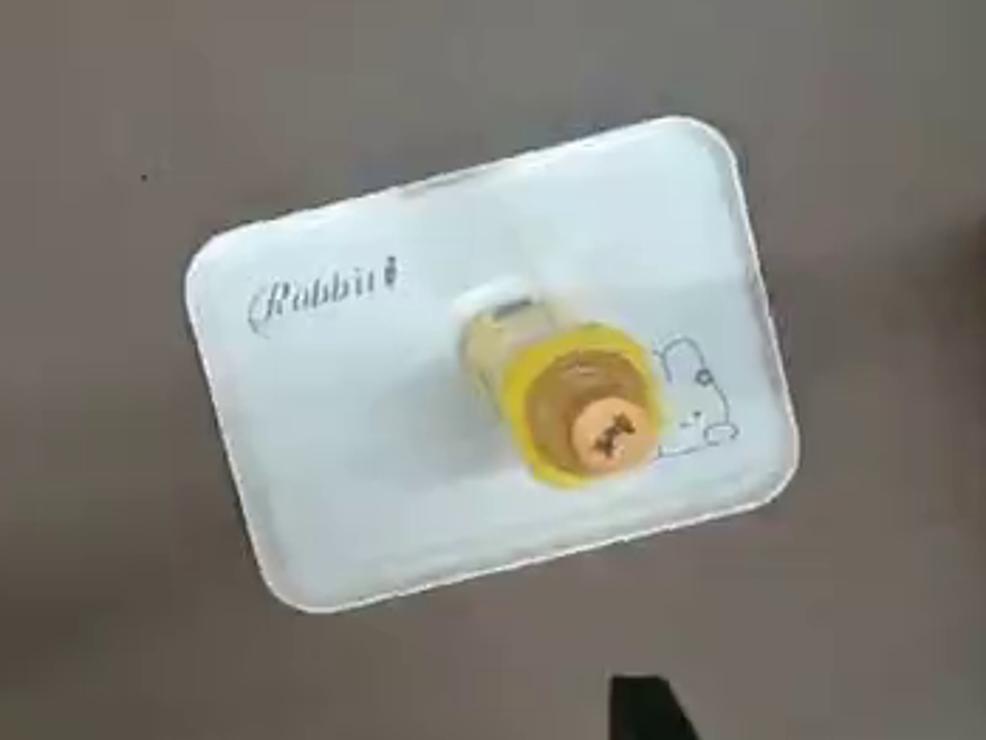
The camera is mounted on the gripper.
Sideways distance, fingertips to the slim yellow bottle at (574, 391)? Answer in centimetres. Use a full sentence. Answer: To line the gripper up with the slim yellow bottle at (574, 391), it needs to move 9.0 centimetres to the right.
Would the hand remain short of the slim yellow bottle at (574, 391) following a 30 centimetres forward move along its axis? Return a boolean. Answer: false
